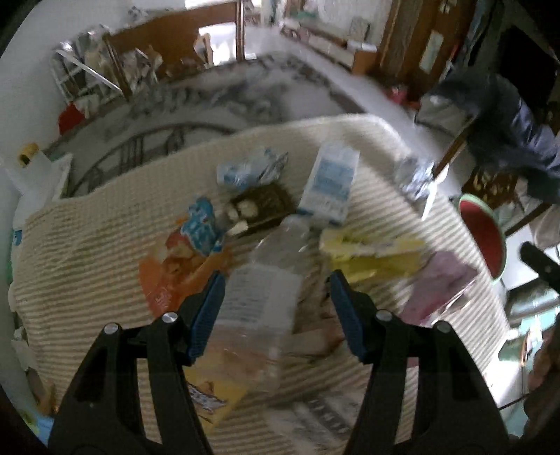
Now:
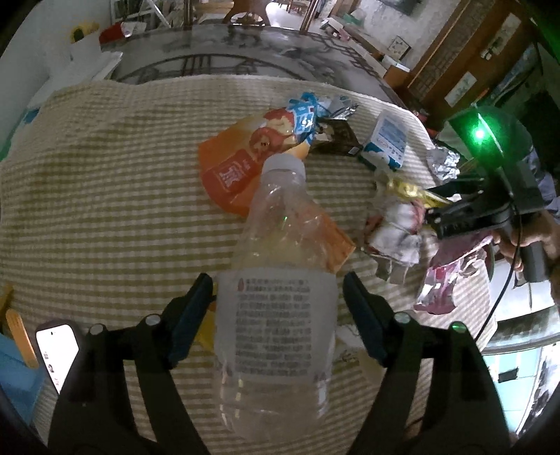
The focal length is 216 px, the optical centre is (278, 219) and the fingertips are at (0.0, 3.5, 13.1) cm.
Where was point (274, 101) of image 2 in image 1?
[197, 182]
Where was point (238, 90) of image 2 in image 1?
[166, 179]
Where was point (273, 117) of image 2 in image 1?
[171, 245]
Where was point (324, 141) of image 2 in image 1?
[243, 231]
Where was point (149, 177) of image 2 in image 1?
[115, 297]
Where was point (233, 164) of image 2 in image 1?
[162, 289]
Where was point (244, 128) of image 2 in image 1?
[156, 258]
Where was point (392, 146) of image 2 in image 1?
[330, 199]
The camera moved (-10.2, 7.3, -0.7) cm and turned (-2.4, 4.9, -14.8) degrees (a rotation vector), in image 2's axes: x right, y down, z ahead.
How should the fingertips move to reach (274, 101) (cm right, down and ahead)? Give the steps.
Match in image 1: (197, 182)
Lens distortion: noticeable, but triangulation still works here
Without the rotation = (197, 182) rotated by (2.4, -4.9, 14.8) degrees = (189, 148)
Parallax in x = 189 - 274 = -85 px
Pixels from centre = 189 - 278 = -89 px
Depth = (focal length × move right - pixels from centre × move ahead) / parallax = (216 × (-10.2) - (-89) × (-0.7)) / (-85) = (-2203.2 - 62.3) / (-85) = -2265.5 / (-85) = 26.7 cm
Right of the camera ≈ -0.5 cm
Down from the camera ≈ -16.4 cm
Offset = (right, down, depth) - fingertips = (-0.5, -16.4, 26.7) - (0.0, 3.5, 13.1) = (-0.5, -19.9, 13.6) cm
If I closed now, would that point be between the fingertips? no
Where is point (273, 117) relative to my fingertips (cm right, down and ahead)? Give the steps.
Match in image 1: (171, 245)
Lens distortion: too large to triangulate
Depth by eye ≈ 16.7 cm
Right of the camera ≈ -0.4 cm
Down from the camera ≈ -8.6 cm
Offset = (right, down, depth) - fingertips = (-0.4, -8.6, 16.7) - (0.0, 3.5, 13.1) = (-0.4, -12.1, 3.6) cm
If I closed now, would that point be between the fingertips? no
